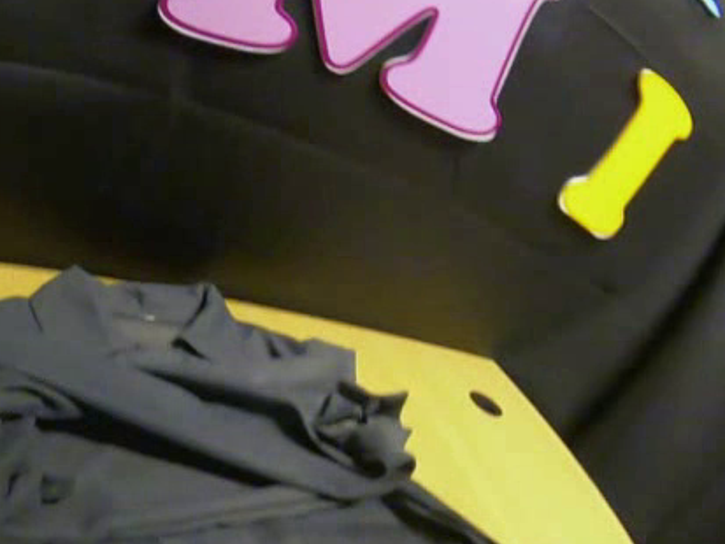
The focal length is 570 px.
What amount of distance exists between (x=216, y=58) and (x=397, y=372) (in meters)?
0.446

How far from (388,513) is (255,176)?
36.1 centimetres

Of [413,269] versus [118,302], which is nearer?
[118,302]

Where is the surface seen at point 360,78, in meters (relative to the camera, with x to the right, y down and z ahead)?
(0.019, -0.204, 0.509)

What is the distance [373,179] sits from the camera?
589mm

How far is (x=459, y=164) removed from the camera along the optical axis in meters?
0.611

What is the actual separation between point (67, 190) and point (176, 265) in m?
0.156

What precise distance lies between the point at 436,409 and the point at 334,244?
0.242 m

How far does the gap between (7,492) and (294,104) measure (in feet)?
1.424

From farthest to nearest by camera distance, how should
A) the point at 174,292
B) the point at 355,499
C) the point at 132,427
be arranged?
the point at 174,292
the point at 355,499
the point at 132,427

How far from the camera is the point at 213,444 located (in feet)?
1.155

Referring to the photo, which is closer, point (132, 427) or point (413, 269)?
point (132, 427)

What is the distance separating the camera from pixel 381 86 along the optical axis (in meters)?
0.522

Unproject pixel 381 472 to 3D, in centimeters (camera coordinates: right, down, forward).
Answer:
(2.2, 16.5, 40.5)

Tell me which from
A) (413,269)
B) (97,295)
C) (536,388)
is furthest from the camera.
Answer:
(536,388)

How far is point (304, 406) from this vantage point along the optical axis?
1.456 feet

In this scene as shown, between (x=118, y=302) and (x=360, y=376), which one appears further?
(x=360, y=376)

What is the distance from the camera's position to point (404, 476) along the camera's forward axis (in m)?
0.414

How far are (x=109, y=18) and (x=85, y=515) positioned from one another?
1.399ft

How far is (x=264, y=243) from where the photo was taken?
60.4 cm

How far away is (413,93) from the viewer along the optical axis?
21.11 inches

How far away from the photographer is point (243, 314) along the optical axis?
638 millimetres

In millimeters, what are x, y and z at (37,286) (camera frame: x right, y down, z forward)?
(-323, 7, 500)
